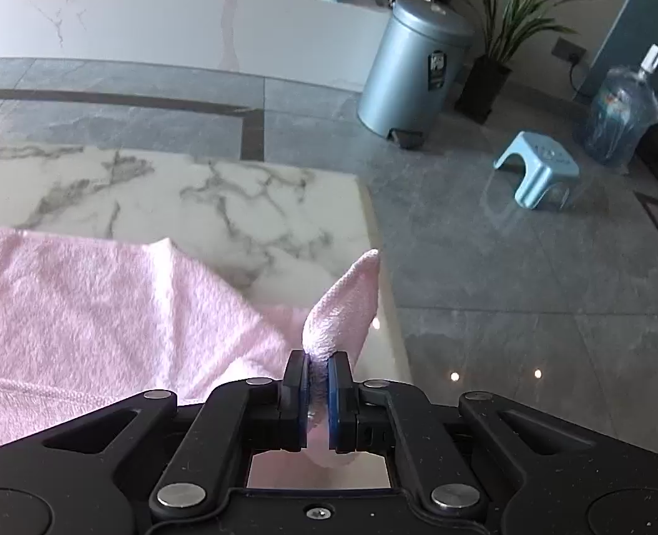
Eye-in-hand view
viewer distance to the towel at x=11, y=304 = 0.3 m.
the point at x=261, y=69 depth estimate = 1.3 m.
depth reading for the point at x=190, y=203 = 0.4 m.
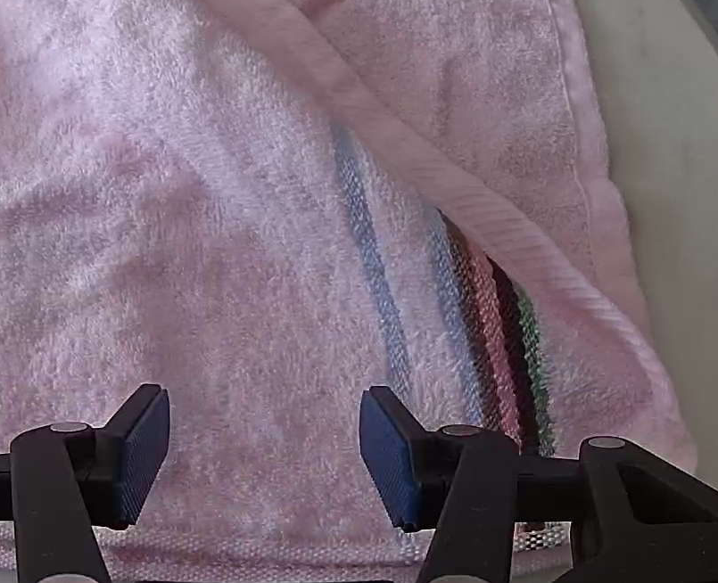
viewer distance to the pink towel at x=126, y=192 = 0.2 m.
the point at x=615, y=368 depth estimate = 0.2 m.
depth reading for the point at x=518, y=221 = 0.2 m.
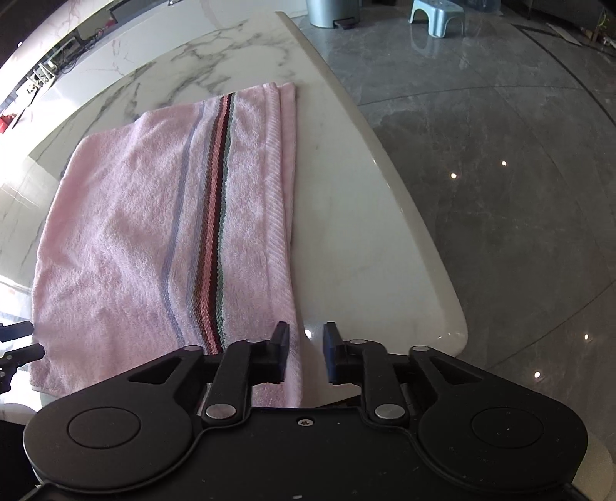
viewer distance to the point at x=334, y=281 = 0.2 m.
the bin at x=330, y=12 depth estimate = 0.9 m.
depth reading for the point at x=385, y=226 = 0.2 m.
